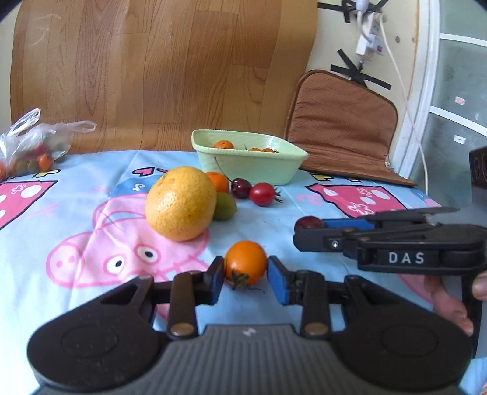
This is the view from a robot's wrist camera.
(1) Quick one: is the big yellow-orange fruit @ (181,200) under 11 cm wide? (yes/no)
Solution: yes
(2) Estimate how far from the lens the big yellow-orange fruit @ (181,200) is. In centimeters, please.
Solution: 17.3
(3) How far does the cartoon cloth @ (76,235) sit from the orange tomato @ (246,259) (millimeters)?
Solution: 170
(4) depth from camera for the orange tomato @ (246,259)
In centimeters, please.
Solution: 14.0
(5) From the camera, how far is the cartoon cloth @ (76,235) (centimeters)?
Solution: 17.3
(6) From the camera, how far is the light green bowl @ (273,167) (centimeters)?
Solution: 31.6
